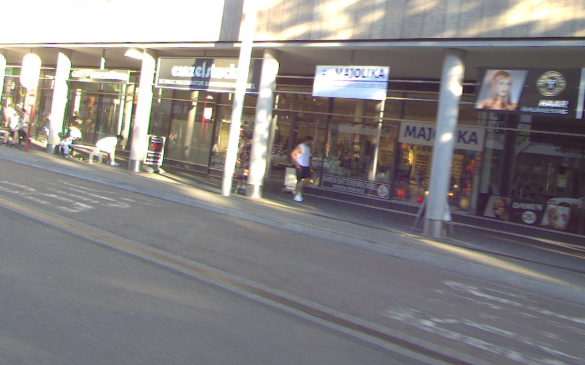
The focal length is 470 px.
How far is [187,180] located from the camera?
51.6 feet

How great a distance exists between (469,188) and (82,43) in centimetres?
1385

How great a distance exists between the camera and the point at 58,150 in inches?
751

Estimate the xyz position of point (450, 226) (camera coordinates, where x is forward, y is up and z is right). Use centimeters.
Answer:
(1029, -95, 354)

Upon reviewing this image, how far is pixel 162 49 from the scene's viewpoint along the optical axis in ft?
49.3

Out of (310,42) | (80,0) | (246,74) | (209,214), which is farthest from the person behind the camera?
(80,0)

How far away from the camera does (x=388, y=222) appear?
1113 cm

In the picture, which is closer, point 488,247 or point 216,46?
point 488,247

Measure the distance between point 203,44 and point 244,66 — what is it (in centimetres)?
228

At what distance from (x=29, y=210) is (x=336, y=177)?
8.52m

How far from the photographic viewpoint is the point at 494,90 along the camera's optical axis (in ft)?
29.4

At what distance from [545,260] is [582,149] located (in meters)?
9.61

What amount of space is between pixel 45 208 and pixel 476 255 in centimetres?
767

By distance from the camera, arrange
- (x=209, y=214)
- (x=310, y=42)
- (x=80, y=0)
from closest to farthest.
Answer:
(x=209, y=214) < (x=310, y=42) < (x=80, y=0)

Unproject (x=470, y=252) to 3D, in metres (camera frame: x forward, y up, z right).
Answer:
(8.31, -1.23, 3.23)

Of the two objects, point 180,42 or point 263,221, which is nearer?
point 263,221

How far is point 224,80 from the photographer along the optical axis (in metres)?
13.6

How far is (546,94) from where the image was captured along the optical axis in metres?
8.36

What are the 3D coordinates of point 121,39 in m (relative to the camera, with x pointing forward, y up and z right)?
(15.99, 4.47, -5.50)

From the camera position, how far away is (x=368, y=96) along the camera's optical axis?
10.8 m

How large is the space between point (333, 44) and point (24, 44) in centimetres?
1462

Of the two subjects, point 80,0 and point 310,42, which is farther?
point 80,0

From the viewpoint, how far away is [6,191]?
1018 centimetres
